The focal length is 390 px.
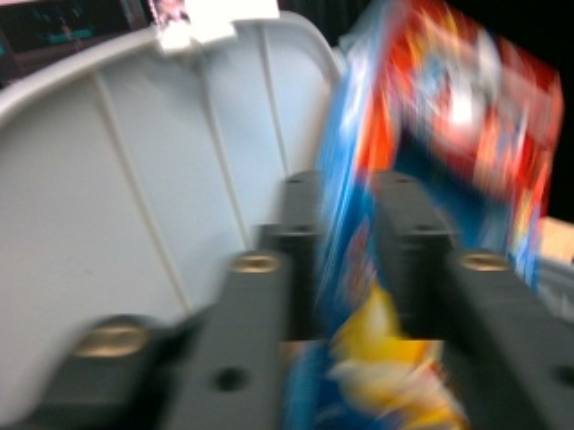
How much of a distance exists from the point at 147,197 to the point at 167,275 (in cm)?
2.4

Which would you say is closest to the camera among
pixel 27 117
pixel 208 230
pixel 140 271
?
pixel 27 117

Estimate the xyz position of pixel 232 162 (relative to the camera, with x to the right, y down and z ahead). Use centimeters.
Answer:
(-1.8, -1.8, 13.0)

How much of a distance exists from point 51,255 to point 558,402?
9.4 cm

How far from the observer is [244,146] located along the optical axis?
5.29 inches

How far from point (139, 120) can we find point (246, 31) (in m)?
0.047

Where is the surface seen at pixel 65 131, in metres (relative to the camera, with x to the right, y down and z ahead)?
(-0.046, -0.017, 0.084)

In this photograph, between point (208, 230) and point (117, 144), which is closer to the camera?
point (117, 144)

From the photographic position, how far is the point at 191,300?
12.0cm

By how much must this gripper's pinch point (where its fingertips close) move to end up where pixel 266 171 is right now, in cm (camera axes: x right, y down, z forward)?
(-2.7, -2.3, 3.5)

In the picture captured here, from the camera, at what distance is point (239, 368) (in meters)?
0.052

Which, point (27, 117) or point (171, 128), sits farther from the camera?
point (171, 128)

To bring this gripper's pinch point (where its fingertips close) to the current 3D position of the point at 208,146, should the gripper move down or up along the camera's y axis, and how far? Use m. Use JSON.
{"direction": "up", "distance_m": 0.028}

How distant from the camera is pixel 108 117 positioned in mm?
92

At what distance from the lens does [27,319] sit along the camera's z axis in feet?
0.273

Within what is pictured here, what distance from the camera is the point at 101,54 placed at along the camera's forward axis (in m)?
0.088

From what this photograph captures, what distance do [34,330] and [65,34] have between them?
1.781m

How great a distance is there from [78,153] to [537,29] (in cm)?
104.7

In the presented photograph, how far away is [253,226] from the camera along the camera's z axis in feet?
0.467

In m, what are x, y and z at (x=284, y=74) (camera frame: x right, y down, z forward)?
(-0.001, -0.051, 0.142)

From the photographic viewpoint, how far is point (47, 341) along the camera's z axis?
0.081 meters

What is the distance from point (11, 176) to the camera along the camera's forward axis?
0.253 ft

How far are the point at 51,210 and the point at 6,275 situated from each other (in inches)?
0.58

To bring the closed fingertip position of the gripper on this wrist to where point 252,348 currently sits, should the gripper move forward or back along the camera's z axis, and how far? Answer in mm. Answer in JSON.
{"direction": "back", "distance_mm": 56}

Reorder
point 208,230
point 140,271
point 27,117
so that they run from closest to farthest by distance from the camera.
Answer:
point 27,117
point 140,271
point 208,230

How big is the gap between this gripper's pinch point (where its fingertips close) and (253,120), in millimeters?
55
